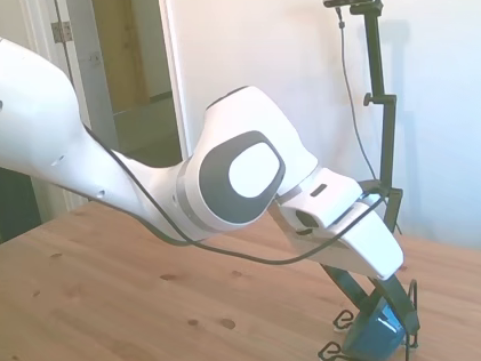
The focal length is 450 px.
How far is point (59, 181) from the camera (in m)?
0.462
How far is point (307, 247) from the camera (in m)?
0.589
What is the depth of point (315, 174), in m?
0.517
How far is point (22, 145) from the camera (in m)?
0.377
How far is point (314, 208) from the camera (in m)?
0.476
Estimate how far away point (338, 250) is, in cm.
50.9
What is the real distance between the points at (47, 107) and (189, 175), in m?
0.159
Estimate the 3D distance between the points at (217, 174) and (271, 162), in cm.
6.6
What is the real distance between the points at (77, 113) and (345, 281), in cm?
41.2
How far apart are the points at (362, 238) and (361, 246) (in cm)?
0.8
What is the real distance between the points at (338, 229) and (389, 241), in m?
0.053
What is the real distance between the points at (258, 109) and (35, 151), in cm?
24.7
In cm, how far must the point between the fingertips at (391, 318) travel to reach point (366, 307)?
4.1
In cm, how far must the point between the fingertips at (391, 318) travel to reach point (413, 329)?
4.8
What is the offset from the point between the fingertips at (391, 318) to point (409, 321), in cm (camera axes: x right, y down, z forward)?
0.0, -1.7, -4.9
